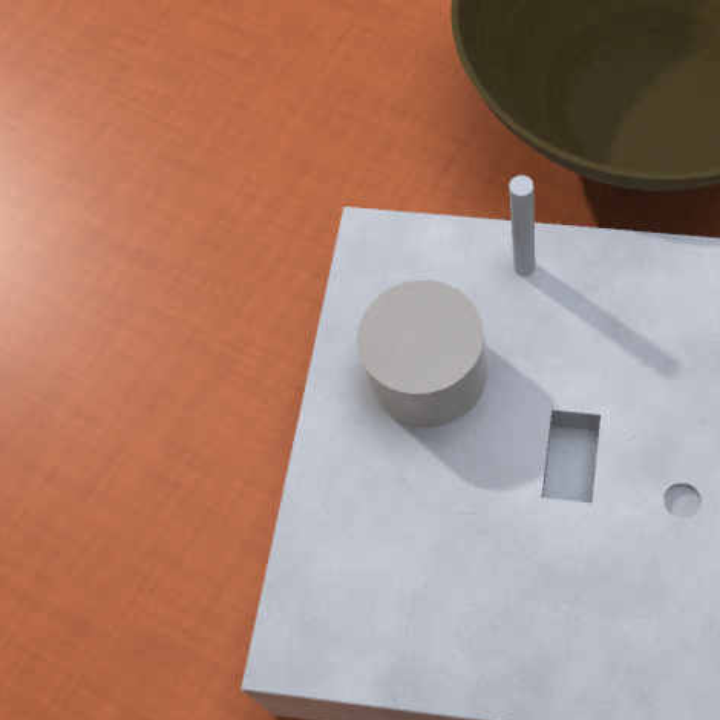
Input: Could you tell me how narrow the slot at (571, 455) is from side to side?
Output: 0.018 meters
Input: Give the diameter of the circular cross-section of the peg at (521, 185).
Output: 0.008 meters
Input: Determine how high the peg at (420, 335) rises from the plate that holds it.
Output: 0.030 meters
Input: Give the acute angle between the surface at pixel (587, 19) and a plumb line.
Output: 40°
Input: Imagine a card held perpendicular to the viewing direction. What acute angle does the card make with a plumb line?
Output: 63°
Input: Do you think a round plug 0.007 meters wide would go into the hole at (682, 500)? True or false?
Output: true
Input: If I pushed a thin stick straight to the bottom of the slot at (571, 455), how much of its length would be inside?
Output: 0.016 meters
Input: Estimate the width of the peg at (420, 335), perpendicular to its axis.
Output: 0.045 meters
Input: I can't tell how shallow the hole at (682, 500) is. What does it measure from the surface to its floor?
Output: 0.004 meters
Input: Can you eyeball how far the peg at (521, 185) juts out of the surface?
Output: 0.056 meters
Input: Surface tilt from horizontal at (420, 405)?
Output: 90°
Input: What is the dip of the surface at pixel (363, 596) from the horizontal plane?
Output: 0°
